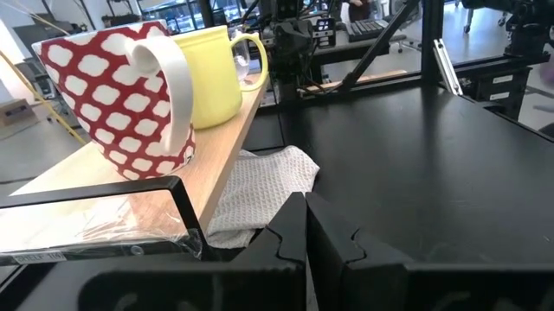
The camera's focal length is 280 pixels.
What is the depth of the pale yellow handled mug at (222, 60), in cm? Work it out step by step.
Physical size ≈ 8.4 cm
Opposite edges: (214, 27), (235, 113)
Apparent size = √((235 - 214)² + (113 - 27)²) = 89 px
Distance from the camera = focal length × physical size / apparent size = 280 × 8.4 / 89 = 26.4 cm
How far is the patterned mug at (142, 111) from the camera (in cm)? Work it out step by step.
Physical size ≈ 10.0 cm
Opposite edges: (97, 31), (175, 170)
Apparent size = √((175 - 97)² + (170 - 31)²) = 159 px
Distance from the camera = focal length × physical size / apparent size = 280 × 10.0 / 159 = 17.6 cm
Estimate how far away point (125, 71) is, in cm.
16.8
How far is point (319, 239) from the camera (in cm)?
7.8
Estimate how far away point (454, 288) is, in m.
0.036
